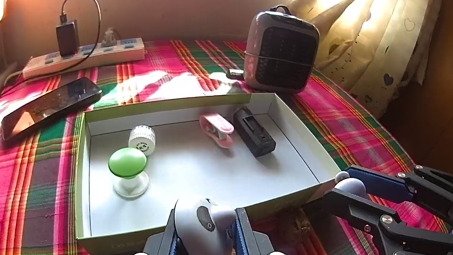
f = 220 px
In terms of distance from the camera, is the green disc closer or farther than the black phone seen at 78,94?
closer
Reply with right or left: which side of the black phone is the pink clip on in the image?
right
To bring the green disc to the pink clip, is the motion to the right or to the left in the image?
right
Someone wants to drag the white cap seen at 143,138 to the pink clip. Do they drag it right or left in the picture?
right
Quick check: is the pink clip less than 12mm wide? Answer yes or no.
No
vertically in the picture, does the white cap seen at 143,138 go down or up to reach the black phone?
up
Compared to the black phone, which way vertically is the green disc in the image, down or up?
down
